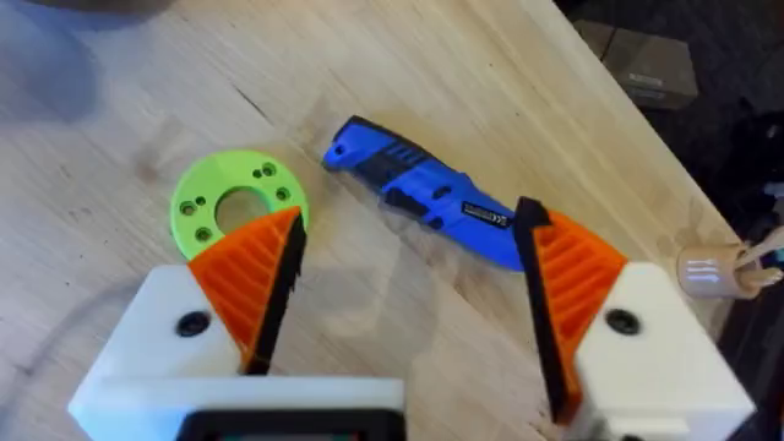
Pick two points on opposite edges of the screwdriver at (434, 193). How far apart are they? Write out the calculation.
True size ≈ 4.8 cm
Opposite edges: (417, 221), (450, 168)
Size in the image = √((450 - 417)² + (221 - 168)²) = 62 px
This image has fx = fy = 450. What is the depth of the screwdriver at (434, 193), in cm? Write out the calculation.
Depth = focal length × true size / size in the image = 450 × 4.8 / 62 = 34.8 cm
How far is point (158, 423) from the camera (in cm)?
9.5
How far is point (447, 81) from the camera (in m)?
0.413
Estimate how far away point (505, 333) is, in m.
0.395
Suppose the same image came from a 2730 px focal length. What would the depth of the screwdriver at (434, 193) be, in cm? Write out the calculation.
Depth = focal length × true size / size in the image = 2730 × 4.8 / 62 = 211.4 cm
